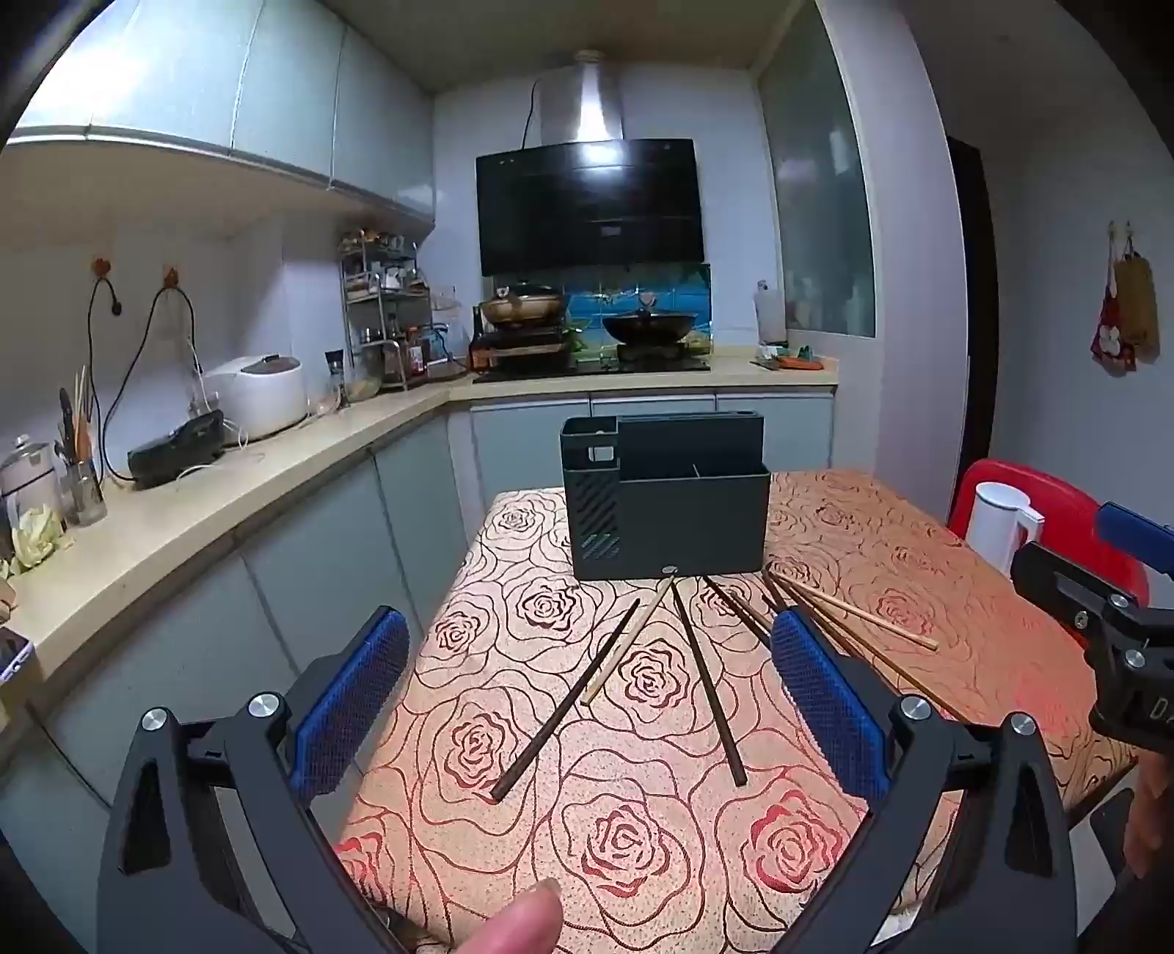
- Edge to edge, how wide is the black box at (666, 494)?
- 8.1 inches
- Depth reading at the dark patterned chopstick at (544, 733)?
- 11.3 inches
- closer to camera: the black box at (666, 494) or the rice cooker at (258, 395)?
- The black box
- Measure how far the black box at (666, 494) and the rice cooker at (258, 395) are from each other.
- 39.5 inches
